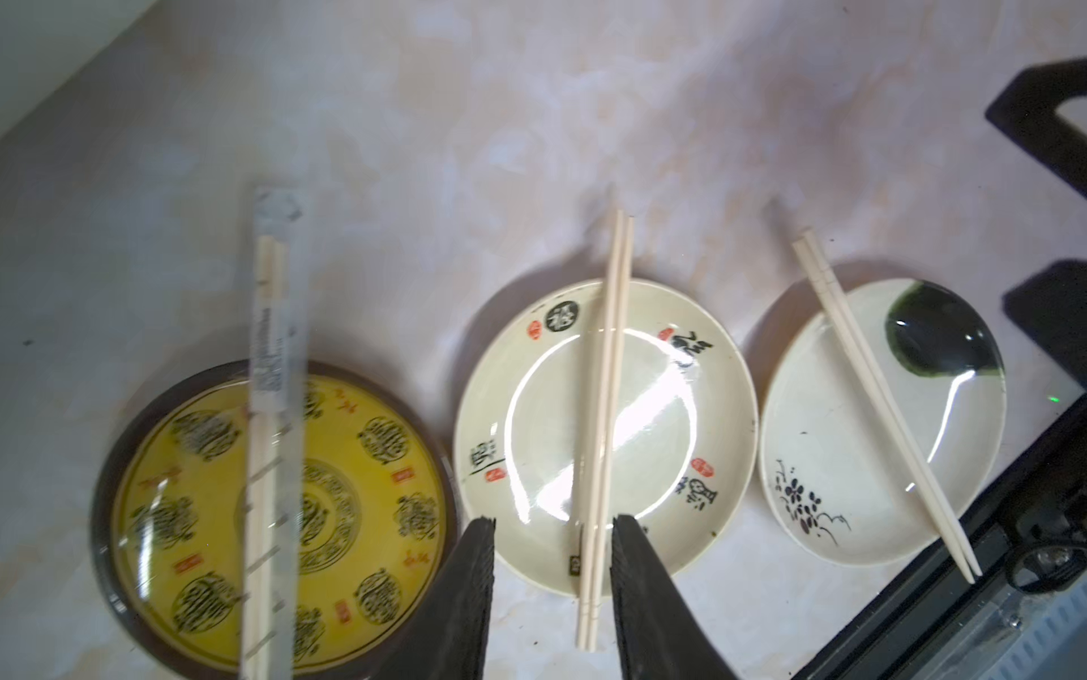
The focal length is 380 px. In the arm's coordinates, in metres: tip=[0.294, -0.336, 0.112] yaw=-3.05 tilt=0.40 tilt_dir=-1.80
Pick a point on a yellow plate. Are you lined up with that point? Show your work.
Yellow plate: pixel (388, 507)
Where the gripper would land: (522, 414)
Gap right in the picture ~ -0.066 m
Gap up in the picture ~ -0.042 m
Picture right, in the arm's axes = (cos(yaw), sin(yaw)) = (cos(-3.05), sin(-3.05)) = (-0.996, -0.091)
Picture up, in the arm's axes = (-sin(yaw), cos(yaw)) = (0.091, -0.996)
Move = gap right * picture right + gap up * picture up = -0.066 * (-0.996, -0.091) + (-0.042) * (0.091, -0.996) = (0.062, 0.048) m
Target = tip + move = (0.294, -0.336) + (0.062, 0.048) = (0.356, -0.288) m
Distance to move = sqrt(0.062**2 + 0.048**2) = 0.078 m
Lined up (within 0.02 m)? 0.078 >= 0.02, so no
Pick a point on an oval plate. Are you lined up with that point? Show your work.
Oval plate: pixel (846, 459)
Where the gripper would land: (522, 414)
Gap right in the picture ~ 0.189 m
Gap up in the picture ~ -0.035 m
Picture right, in the arm's axes = (cos(yaw), sin(yaw)) = (cos(-3.05), sin(-3.05)) = (-0.996, -0.091)
Picture up, in the arm's axes = (-sin(yaw), cos(yaw)) = (0.091, -0.996)
Move = gap right * picture right + gap up * picture up = 0.189 * (-0.996, -0.091) + (-0.035) * (0.091, -0.996) = (-0.191, 0.018) m
Target = tip + move = (0.294, -0.336) + (-0.191, 0.018) = (0.103, -0.318) m
Distance to move = sqrt((-0.191)**2 + 0.018**2) = 0.192 m
Lined up (within 0.02 m)? 0.192 >= 0.02, so no
